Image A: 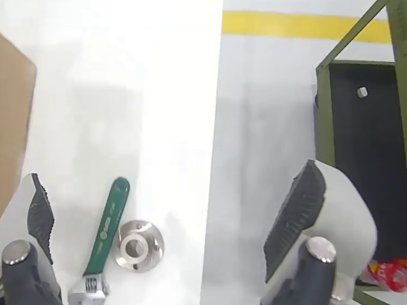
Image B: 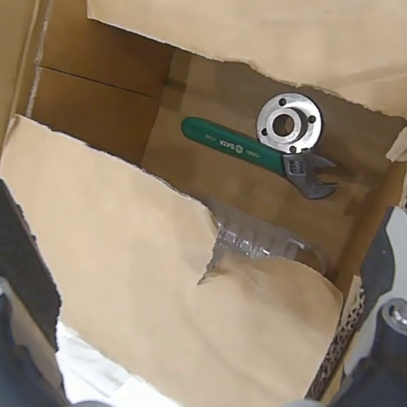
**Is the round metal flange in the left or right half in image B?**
right

